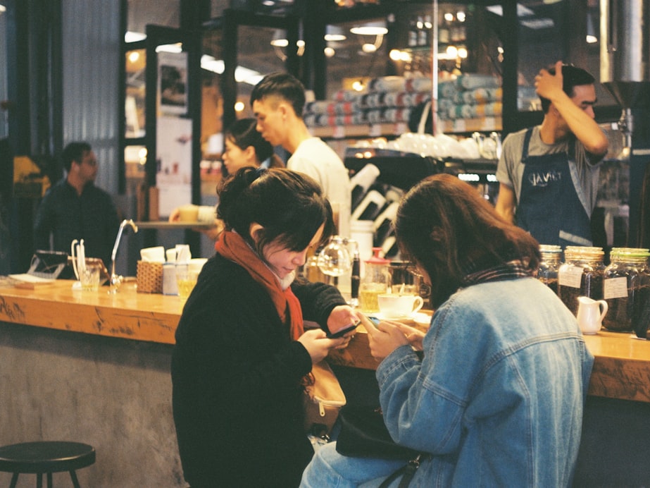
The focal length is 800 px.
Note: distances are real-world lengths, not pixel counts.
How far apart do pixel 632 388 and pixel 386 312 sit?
33.7 inches

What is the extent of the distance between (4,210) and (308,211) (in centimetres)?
617

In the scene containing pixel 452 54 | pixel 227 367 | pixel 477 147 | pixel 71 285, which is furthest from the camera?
pixel 452 54

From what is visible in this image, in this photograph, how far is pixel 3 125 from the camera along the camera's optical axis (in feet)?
26.1

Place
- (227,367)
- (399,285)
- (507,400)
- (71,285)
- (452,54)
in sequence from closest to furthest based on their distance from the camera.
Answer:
(507,400), (227,367), (399,285), (71,285), (452,54)

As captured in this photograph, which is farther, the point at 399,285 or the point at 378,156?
the point at 378,156

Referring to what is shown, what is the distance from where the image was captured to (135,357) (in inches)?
120

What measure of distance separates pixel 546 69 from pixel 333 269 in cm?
169

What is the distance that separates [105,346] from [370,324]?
152 centimetres

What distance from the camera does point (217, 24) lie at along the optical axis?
718 centimetres

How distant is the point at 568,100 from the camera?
3.78m

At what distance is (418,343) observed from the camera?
6.60 feet

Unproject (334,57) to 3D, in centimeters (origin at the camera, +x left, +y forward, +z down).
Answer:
(-8, 685, -159)

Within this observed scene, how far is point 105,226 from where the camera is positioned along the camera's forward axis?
642cm

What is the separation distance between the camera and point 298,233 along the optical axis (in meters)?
2.14

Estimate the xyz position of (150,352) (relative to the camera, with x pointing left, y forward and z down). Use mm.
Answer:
(651, 2992, 403)

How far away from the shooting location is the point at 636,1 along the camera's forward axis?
11.6 ft

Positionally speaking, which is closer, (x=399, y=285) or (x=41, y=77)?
(x=399, y=285)

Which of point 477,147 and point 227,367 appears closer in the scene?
point 227,367

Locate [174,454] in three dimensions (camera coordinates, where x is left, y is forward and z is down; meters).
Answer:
(0.55, 2.95, 0.77)

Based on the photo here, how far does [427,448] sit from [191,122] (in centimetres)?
574

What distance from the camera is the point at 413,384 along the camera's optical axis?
5.55ft

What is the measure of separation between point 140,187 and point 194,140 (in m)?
0.64
